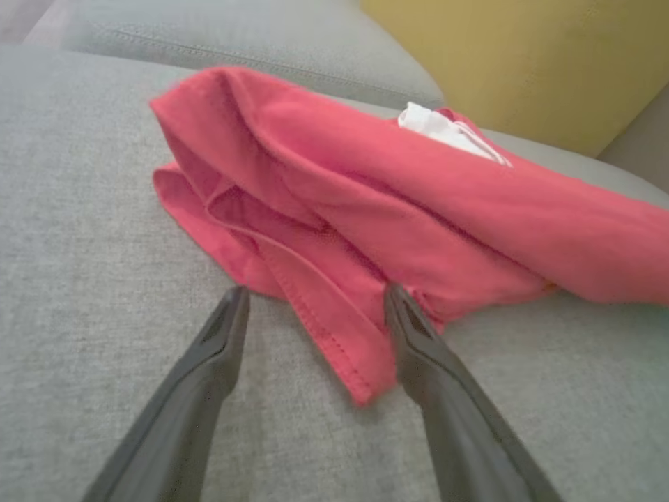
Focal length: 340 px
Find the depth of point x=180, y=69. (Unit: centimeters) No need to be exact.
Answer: About 24 cm.
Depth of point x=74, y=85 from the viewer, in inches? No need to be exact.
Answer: About 7 in.
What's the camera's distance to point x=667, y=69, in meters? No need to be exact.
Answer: About 0.56 m.
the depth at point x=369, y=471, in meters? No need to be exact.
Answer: About 0.09 m.
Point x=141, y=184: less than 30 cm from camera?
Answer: Yes.
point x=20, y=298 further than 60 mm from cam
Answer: Yes.
